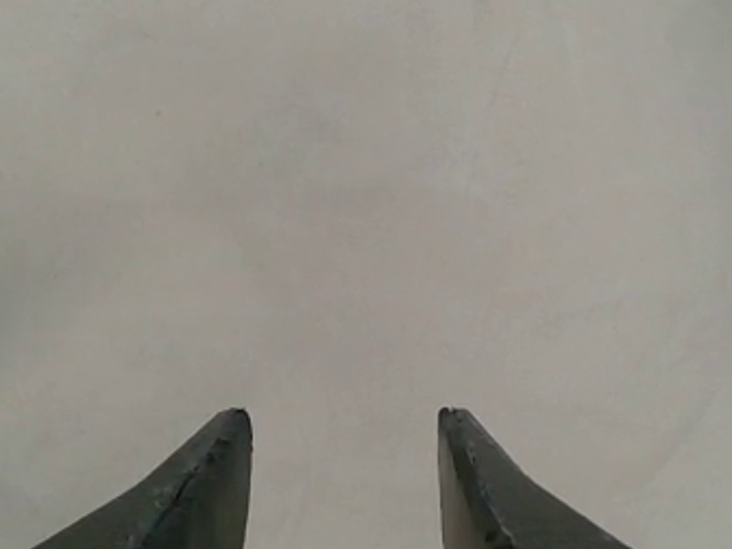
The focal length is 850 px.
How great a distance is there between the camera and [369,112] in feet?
0.963

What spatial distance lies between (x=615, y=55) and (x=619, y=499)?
0.600ft

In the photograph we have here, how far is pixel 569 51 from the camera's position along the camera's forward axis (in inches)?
12.79

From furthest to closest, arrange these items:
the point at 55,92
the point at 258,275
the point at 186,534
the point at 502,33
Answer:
1. the point at 502,33
2. the point at 258,275
3. the point at 55,92
4. the point at 186,534

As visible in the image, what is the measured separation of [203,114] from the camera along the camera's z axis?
0.889ft

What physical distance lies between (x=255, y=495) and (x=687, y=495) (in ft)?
0.648

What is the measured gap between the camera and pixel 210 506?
10.9cm

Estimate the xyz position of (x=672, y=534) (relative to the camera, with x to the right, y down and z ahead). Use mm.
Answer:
(135, 114, 367)

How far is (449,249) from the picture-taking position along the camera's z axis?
12.21 inches

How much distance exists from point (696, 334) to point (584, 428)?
0.069 metres

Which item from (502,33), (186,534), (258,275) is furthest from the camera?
(502,33)

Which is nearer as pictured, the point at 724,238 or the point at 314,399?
the point at 314,399

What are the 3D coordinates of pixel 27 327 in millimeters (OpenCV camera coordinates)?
(-100, 16, 255)

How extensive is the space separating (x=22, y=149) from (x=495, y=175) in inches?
6.38

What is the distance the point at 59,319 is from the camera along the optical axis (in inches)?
10.16

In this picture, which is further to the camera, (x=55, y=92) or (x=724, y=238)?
(x=724, y=238)

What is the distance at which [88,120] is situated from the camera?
10.13 inches

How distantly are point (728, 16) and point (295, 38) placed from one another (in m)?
0.196

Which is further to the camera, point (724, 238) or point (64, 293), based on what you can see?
point (724, 238)

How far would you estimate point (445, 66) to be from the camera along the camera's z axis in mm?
304

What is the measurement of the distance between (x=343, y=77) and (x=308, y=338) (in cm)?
8.9

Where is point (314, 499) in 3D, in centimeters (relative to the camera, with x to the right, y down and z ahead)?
(-1.8, 7.8, 29.6)

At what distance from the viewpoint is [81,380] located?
0.859 feet
